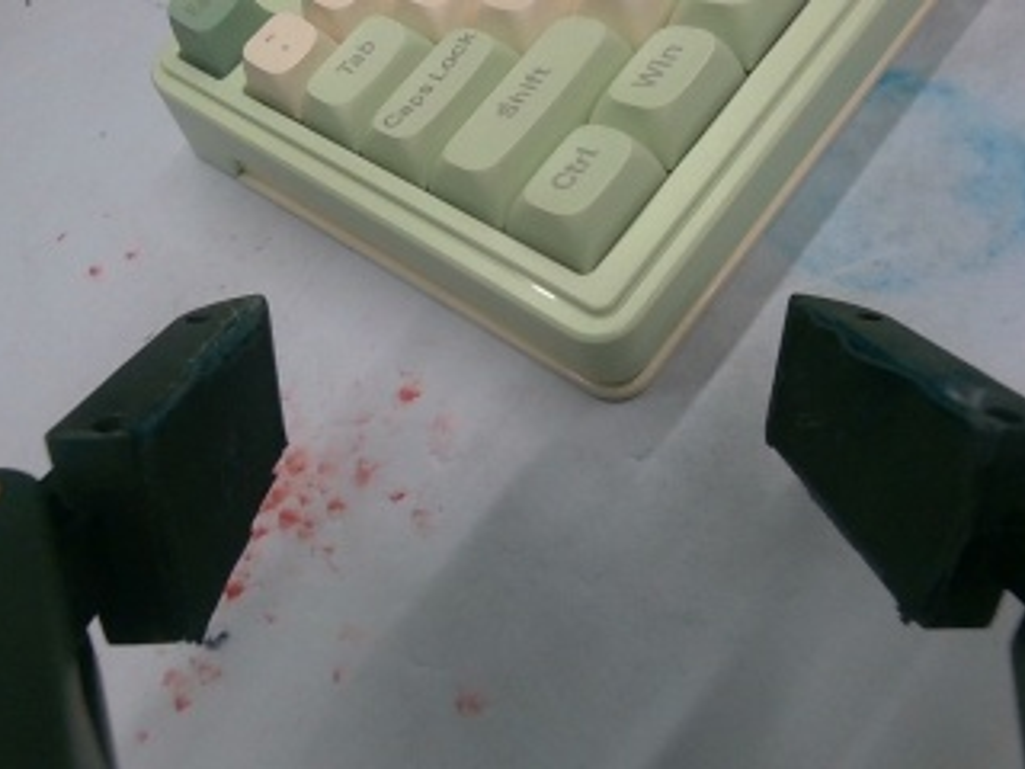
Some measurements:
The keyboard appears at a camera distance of 12.0 cm.
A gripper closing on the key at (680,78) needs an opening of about 2.0 cm.
